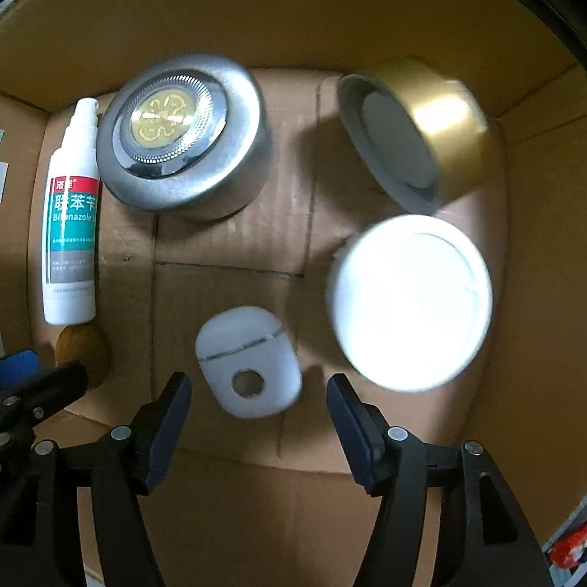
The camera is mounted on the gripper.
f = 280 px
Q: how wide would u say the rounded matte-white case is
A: approx. 4.6 centimeters
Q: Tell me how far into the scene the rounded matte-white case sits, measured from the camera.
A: approx. 13.0 centimeters
